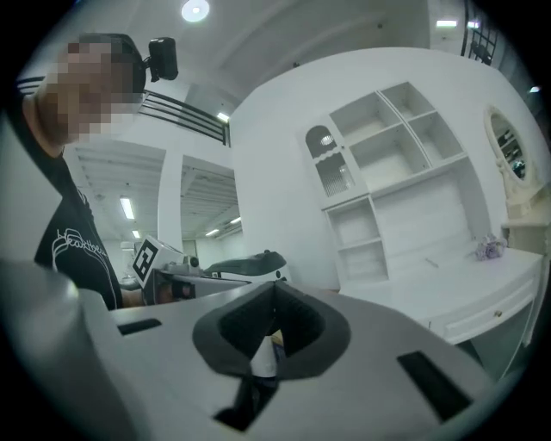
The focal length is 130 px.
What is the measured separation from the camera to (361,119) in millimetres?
777

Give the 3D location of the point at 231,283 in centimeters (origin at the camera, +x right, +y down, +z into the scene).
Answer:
(-5.4, 7.9, 14.4)

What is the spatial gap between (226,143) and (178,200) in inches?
60.19

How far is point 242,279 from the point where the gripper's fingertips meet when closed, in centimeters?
71.5

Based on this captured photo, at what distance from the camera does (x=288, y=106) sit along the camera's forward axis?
126.4cm

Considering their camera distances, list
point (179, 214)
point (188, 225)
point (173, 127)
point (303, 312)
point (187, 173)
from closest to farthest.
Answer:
point (303, 312) < point (179, 214) < point (173, 127) < point (187, 173) < point (188, 225)

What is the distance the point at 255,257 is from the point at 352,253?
2.301 feet

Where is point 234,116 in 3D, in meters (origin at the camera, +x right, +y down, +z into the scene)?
(-0.781, -1.968, 2.058)

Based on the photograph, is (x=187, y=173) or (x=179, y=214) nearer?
(x=179, y=214)

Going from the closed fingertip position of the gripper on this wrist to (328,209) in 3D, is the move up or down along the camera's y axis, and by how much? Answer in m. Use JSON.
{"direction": "up", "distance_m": 0.112}

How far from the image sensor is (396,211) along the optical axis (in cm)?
69.6

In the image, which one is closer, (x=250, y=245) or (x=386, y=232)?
(x=386, y=232)

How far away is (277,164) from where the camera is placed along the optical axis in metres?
1.347

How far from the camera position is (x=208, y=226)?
5.196m

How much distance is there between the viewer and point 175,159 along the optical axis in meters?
1.208

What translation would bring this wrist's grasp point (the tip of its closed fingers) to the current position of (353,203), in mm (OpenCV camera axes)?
(484, -147, 615)

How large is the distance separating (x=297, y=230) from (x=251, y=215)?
0.654 metres

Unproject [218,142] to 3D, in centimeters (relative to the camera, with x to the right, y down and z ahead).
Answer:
(-94.4, -126.8, 187.1)

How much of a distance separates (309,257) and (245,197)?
3.598 ft

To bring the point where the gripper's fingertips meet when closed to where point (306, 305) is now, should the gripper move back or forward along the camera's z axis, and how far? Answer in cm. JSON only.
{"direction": "back", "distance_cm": 4.2}

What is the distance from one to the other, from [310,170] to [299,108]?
38.11 inches

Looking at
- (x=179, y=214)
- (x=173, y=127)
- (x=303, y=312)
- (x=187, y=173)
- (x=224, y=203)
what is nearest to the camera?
(x=303, y=312)

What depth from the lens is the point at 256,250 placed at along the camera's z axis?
1520 mm

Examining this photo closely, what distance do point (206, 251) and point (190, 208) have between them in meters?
3.497

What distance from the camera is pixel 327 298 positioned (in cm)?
6.9

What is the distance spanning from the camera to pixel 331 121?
28.85 inches

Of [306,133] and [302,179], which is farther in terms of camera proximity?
[302,179]
